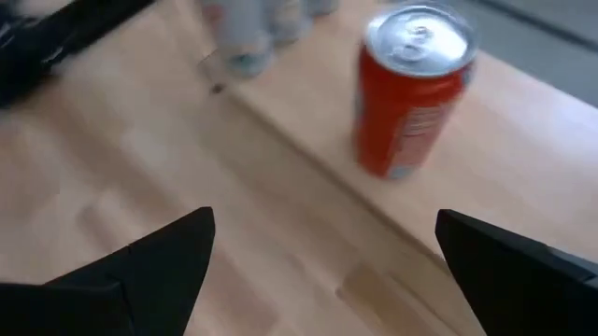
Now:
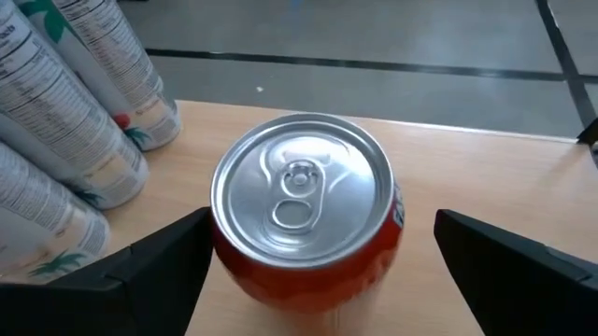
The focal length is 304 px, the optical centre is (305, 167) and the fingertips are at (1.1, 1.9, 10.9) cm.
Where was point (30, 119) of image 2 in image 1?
out of view
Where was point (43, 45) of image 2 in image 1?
out of view
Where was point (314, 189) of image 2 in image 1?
[425, 44]
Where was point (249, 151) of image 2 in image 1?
[401, 14]
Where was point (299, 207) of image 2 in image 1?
[413, 51]
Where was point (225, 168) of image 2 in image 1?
[387, 15]
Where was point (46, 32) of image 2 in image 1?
out of view
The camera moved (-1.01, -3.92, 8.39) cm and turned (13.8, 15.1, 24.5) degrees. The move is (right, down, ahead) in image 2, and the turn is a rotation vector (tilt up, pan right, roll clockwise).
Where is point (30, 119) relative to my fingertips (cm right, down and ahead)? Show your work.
In image 1: out of view, so can't triangulate
Depth ≈ 15.8 cm
Right of the camera ≈ -14.5 cm
Down from the camera ≈ -2.6 cm
From the fingertips = (right, down, depth) - fingertips = (-14.5, -2.6, 15.8) - (1.1, 1.9, 10.9) = (-15.6, -4.5, 4.9) cm
Between the fingers? no
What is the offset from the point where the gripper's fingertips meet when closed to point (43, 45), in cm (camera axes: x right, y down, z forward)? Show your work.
In image 1: out of view, so can't triangulate
Depth ≈ 15.8 cm
Right of the camera ≈ -13.8 cm
Down from the camera ≈ -6.5 cm
From the fingertips = (right, down, depth) - fingertips = (-13.8, -6.5, 15.8) - (1.1, 1.9, 10.9) = (-14.9, -8.4, 4.9) cm
Between the fingers? no
